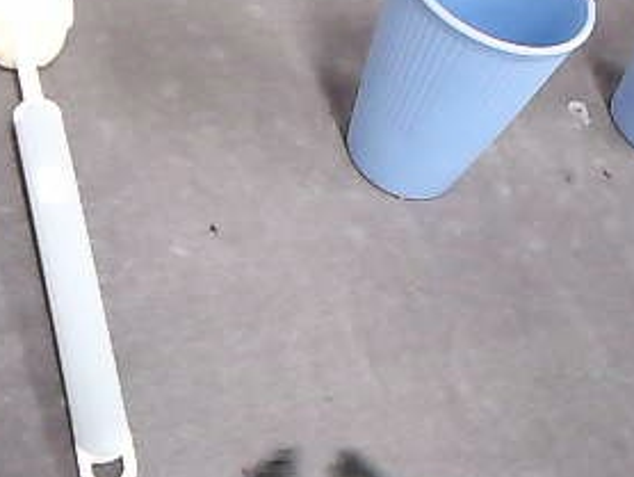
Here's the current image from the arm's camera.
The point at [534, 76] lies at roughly 15.9 in from the camera.
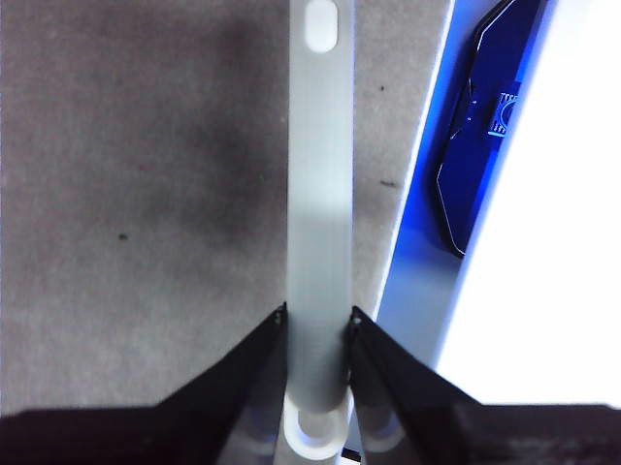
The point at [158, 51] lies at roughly 9.4 in from the camera.
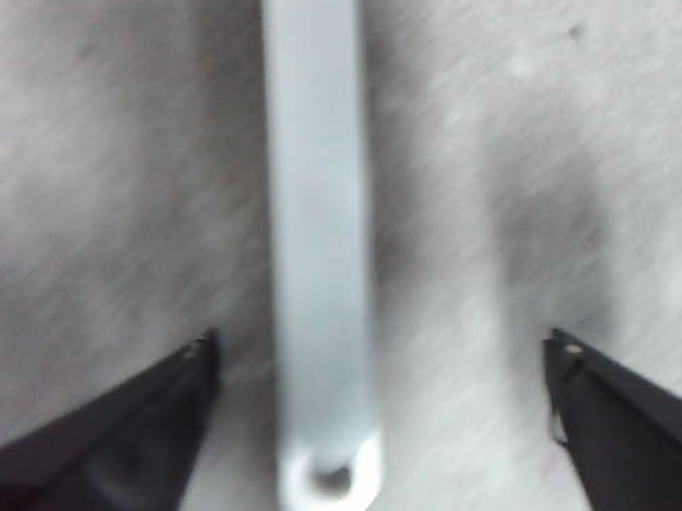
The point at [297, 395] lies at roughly 5.4 in from the camera.
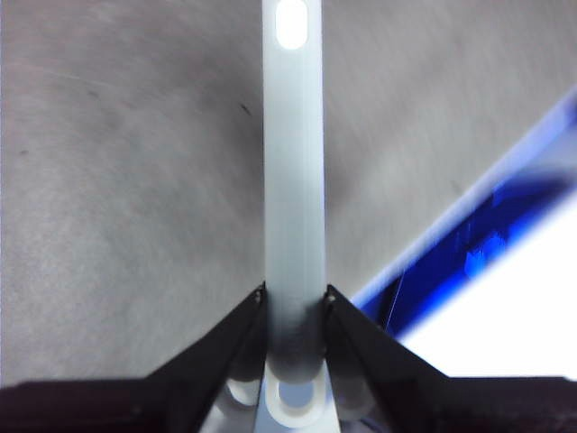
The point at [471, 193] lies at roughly 10.5 in from the camera.
